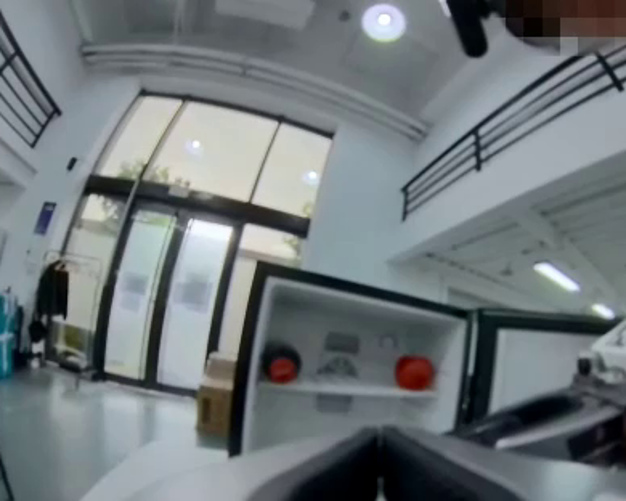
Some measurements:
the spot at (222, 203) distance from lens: 346.5 cm
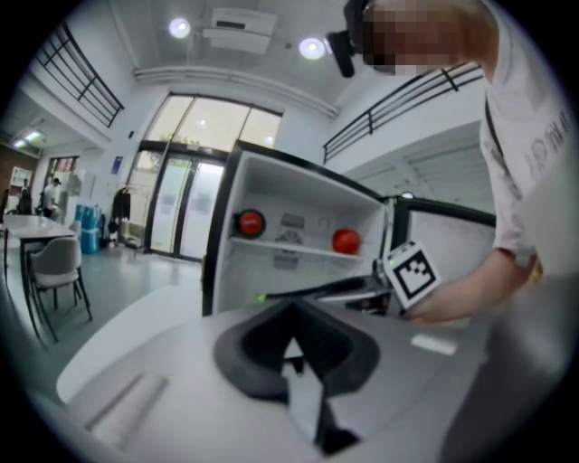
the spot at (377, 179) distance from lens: 250.8 cm
